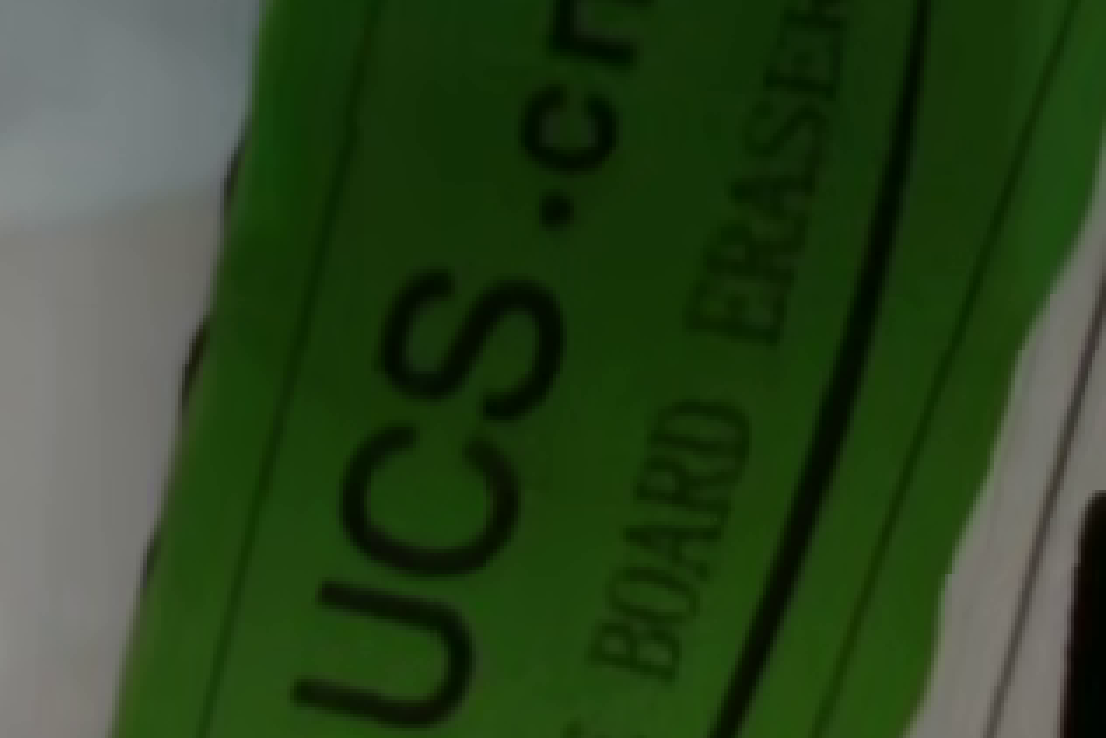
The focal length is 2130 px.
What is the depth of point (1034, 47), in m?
0.14
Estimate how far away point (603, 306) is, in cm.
15.2
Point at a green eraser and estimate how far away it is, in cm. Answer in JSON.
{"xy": [698, 43], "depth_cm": 14.6}
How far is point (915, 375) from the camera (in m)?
0.15
